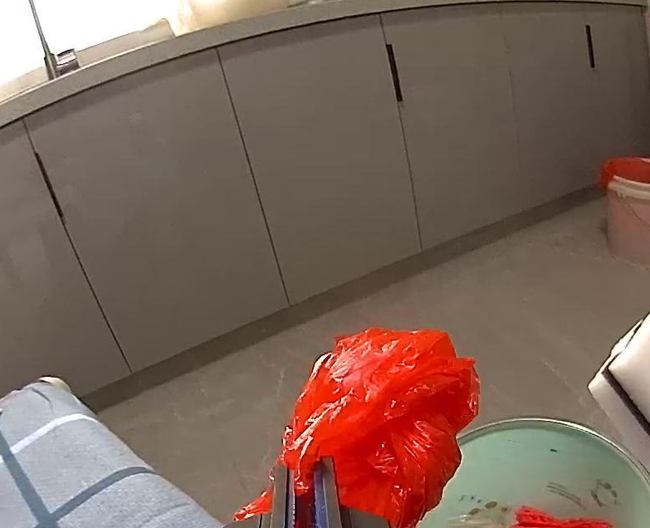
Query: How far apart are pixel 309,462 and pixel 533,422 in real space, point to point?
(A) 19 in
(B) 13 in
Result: (B)
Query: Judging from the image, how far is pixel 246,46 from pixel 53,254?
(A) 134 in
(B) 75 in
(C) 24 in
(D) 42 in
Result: (C)
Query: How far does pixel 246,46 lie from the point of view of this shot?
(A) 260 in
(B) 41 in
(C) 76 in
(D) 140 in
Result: (B)
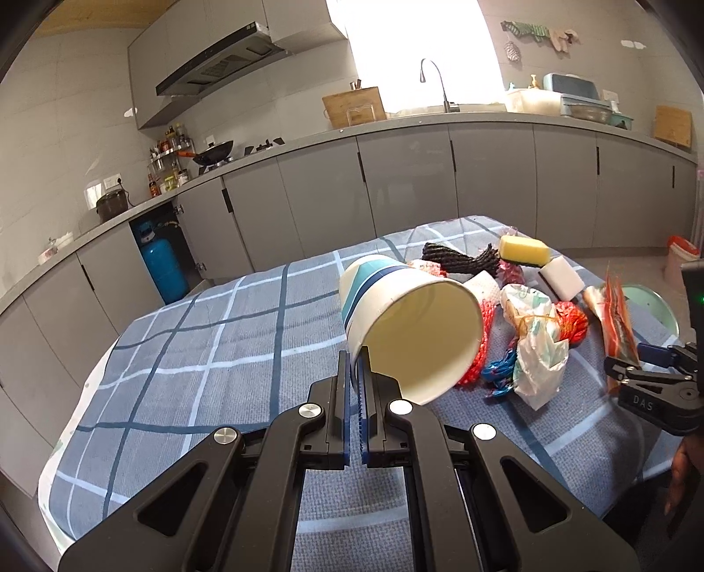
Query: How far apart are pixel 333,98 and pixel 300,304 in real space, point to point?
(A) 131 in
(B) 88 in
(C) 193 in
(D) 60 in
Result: (D)
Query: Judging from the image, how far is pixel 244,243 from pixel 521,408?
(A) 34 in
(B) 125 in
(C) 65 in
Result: (C)
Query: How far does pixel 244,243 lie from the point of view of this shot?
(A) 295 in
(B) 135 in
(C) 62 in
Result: (C)
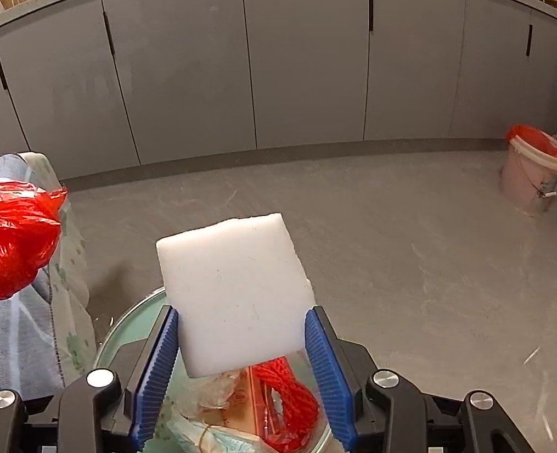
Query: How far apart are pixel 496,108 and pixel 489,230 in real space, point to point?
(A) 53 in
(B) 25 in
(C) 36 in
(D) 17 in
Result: (B)
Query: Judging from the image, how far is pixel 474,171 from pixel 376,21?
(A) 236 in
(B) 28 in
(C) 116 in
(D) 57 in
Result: (B)
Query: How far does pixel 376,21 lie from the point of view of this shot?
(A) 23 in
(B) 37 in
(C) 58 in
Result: (B)
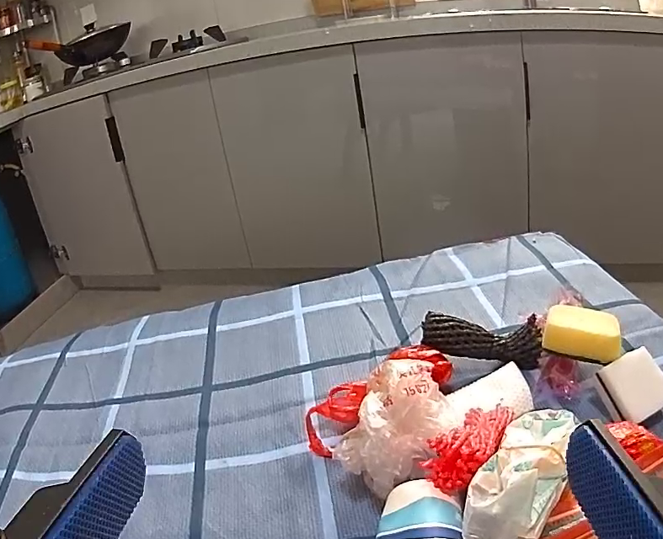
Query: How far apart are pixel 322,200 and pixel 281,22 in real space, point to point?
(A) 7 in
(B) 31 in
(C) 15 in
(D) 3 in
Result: (B)
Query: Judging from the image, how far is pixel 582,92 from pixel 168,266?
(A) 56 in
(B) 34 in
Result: (A)
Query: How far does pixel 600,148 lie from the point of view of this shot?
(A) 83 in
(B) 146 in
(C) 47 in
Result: (C)
